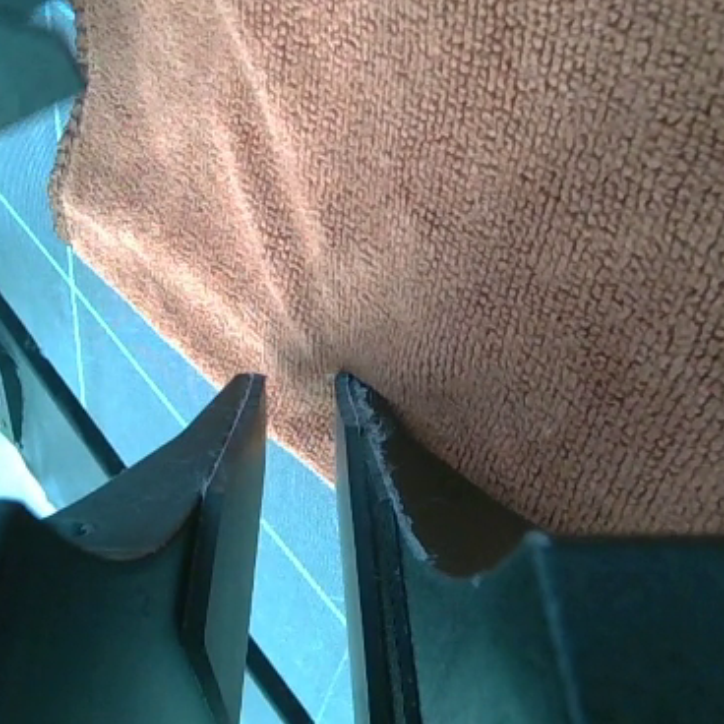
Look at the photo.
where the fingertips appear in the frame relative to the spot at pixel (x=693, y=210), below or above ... below
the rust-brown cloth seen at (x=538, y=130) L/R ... right
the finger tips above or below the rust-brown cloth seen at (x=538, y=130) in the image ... below
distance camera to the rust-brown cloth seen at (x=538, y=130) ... 0.093 metres
